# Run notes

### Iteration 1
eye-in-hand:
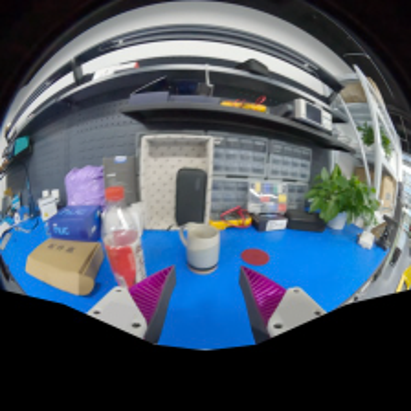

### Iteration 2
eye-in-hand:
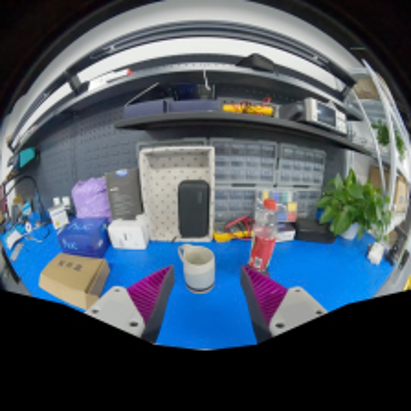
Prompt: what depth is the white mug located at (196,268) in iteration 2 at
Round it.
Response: Close to 13 inches.

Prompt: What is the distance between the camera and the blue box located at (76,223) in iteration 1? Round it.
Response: Its depth is about 15 inches.

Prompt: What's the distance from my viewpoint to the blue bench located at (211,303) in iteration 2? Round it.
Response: That's 13 inches.

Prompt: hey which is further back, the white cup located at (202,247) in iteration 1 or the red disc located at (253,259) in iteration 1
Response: the red disc

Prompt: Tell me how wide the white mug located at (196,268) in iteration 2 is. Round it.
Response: Best guess: 3 inches.

